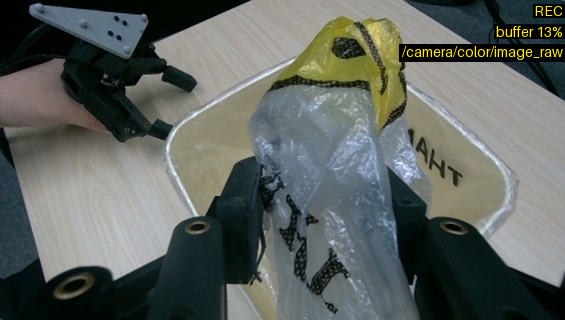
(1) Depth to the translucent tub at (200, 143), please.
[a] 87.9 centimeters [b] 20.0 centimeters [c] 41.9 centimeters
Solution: b
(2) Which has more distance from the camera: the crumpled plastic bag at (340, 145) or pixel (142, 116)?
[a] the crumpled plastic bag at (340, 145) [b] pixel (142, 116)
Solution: b
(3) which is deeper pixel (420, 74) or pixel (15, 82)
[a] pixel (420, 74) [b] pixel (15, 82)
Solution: a
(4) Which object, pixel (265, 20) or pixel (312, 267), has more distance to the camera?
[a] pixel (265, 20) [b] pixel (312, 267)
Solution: a
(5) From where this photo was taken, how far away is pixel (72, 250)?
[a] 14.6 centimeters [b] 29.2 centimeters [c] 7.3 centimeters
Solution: b
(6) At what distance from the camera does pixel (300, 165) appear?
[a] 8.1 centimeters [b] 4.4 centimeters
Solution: a
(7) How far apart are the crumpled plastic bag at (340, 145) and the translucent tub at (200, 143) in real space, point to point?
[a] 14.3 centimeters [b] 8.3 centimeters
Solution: a
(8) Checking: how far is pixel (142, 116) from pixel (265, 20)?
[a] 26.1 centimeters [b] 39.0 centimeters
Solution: a
